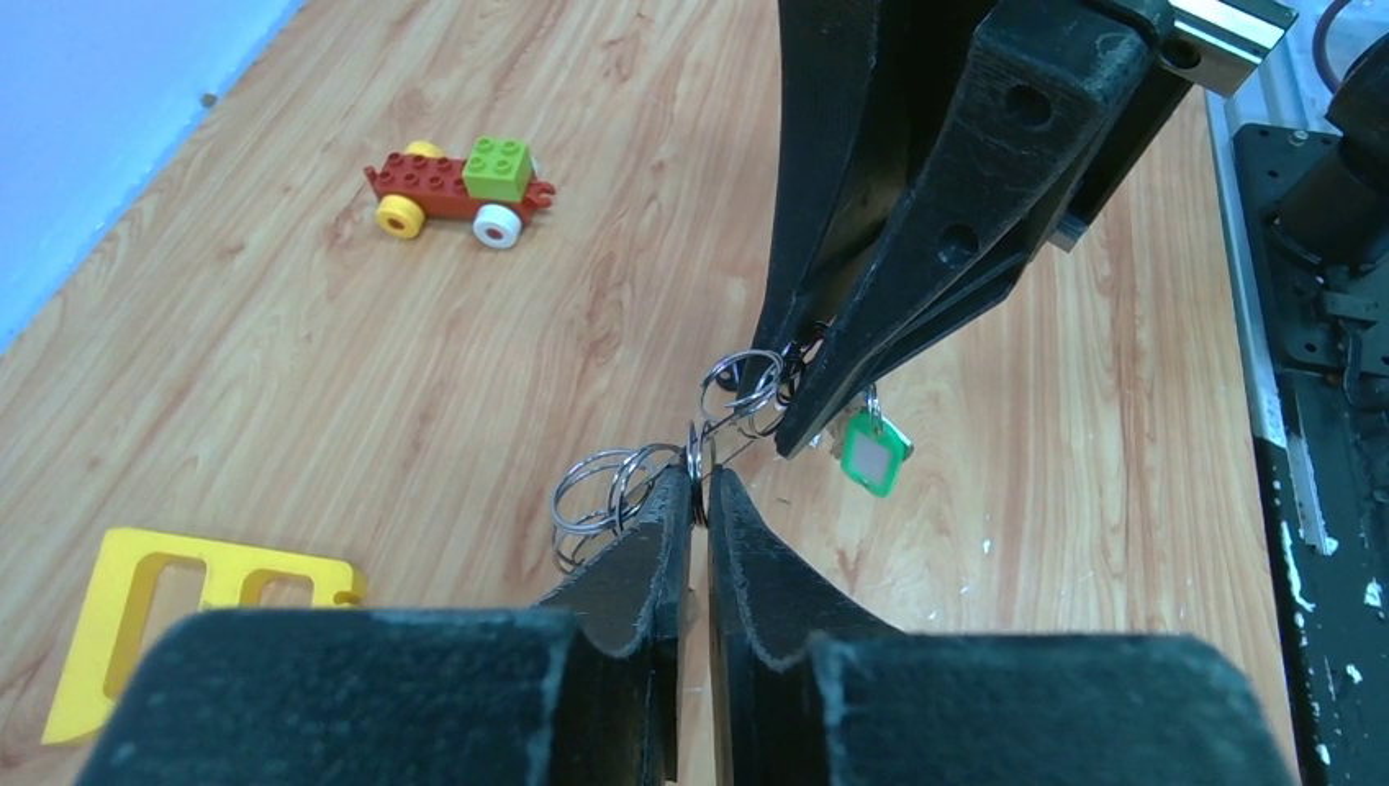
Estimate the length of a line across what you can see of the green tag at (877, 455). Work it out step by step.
Real span ≈ 2.2 cm
Opposite edges: (843, 437), (900, 467)
Span in the image = √((900 - 843)² + (467 - 437)²) = 64 px
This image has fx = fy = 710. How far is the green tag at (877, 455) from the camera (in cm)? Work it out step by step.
Depth = focal length · real span / span in the image = 710 · 2.2 / 64 = 24.4 cm
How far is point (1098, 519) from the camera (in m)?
0.360
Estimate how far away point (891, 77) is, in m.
0.133
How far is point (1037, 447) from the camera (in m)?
0.379
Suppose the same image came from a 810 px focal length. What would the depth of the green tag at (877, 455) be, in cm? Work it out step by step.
Depth = focal length · real span / span in the image = 810 · 2.2 / 64 = 27.8 cm
